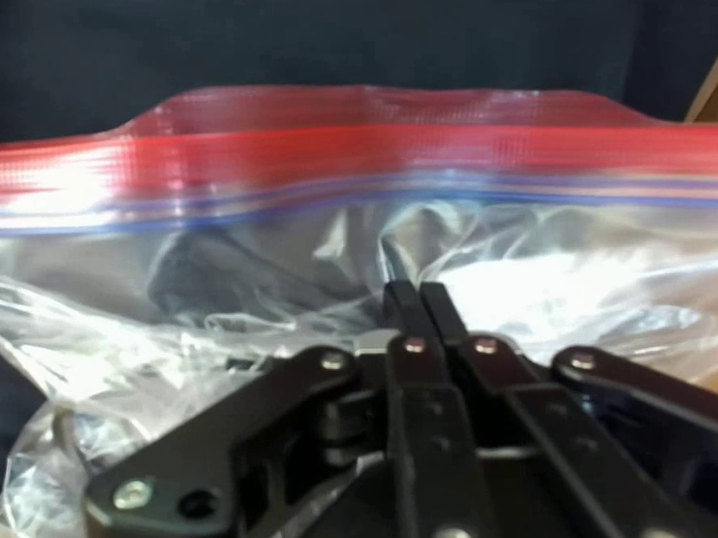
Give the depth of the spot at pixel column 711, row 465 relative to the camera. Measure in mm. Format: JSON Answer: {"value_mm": 106}
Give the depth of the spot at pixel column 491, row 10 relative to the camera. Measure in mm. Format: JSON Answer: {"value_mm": 172}
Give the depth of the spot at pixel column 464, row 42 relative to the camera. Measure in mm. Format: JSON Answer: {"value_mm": 173}
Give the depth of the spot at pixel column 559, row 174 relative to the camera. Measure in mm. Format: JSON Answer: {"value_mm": 173}
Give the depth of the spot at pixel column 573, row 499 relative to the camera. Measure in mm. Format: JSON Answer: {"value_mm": 85}
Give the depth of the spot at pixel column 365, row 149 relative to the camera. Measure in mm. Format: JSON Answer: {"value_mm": 166}
